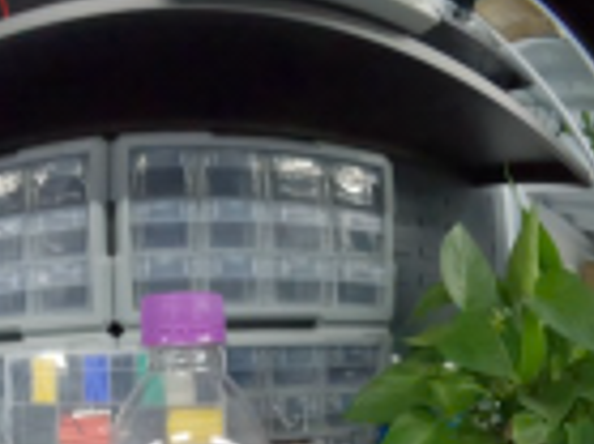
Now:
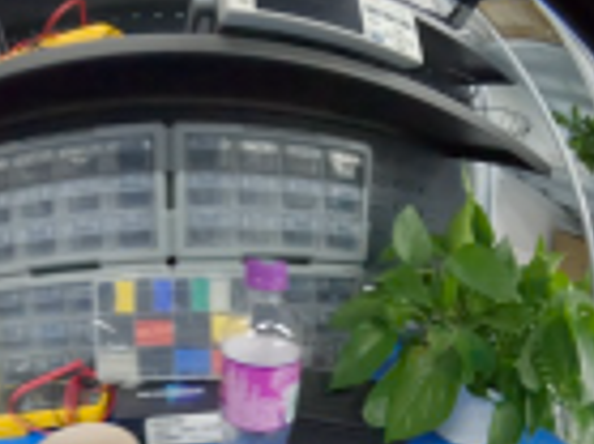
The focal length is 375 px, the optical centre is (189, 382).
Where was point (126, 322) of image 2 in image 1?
[46, 416]
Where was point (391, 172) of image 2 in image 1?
[411, 207]
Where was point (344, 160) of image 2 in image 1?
[354, 177]
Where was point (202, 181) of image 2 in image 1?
[156, 214]
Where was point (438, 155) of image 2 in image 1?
[461, 183]
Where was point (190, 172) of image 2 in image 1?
[137, 202]
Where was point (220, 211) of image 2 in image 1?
[182, 255]
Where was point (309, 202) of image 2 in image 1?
[311, 238]
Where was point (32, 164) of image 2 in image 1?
out of view
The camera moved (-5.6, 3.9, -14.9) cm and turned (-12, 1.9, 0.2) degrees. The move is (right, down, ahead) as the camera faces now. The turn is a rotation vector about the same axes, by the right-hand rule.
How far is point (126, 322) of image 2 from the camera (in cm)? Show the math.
Same point in image 1: (46, 416)
Lens distortion: too large to triangulate
Estimated depth ≈ 44.9 cm
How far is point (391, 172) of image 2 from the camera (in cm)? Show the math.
Same point in image 1: (411, 207)
Lens distortion: too large to triangulate
Estimated depth ≈ 54.9 cm
